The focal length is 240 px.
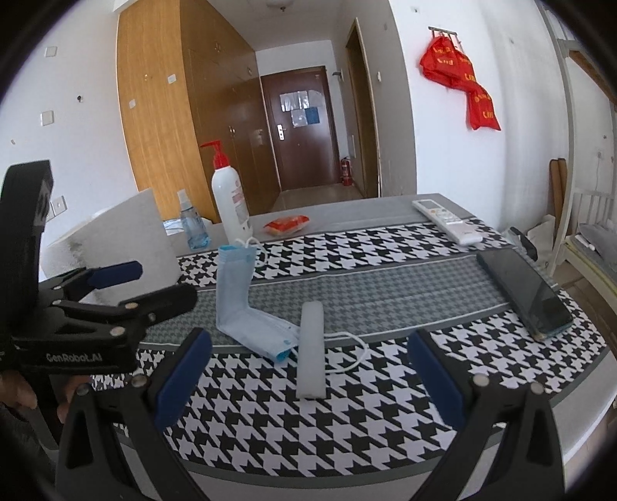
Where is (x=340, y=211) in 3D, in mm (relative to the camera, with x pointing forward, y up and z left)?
(500, 110, -68)

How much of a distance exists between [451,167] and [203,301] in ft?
4.794

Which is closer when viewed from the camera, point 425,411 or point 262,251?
point 425,411

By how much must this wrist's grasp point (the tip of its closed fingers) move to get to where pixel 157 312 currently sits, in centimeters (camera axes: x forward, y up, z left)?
(-2.2, 0.9, 8.4)

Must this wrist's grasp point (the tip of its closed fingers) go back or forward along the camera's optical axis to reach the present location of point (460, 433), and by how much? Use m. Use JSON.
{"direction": "back", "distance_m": 0.087}

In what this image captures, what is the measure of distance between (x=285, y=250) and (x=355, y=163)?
122.76 inches

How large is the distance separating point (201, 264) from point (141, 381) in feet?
1.208

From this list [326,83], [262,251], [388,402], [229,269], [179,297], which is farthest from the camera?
[326,83]

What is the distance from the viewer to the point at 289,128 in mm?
3329

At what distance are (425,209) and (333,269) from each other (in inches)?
9.41

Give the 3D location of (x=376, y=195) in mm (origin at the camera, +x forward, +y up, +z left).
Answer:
(2777, 826, -834)

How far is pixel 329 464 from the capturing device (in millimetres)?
115

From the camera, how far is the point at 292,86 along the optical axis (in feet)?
9.694

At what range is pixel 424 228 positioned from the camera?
37.8 centimetres

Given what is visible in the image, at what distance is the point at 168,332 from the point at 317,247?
25.5 cm

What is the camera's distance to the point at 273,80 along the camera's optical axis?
2.891 metres

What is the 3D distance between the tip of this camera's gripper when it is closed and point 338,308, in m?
0.127

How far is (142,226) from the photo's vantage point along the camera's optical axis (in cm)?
27.8

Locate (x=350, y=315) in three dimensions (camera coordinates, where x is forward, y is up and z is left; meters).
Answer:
(0.240, -0.055, -0.043)

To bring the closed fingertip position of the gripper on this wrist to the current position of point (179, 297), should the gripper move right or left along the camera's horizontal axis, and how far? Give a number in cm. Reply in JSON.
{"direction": "left", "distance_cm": 7.8}

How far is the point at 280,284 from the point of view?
30.7 centimetres

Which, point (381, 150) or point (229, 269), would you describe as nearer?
point (229, 269)

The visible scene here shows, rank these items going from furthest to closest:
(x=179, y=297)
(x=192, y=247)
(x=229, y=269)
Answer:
(x=192, y=247)
(x=229, y=269)
(x=179, y=297)

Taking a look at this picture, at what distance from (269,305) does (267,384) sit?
107 millimetres

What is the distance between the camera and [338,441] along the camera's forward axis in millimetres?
130

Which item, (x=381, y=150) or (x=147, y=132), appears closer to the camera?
(x=147, y=132)

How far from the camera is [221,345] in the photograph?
22.7 centimetres
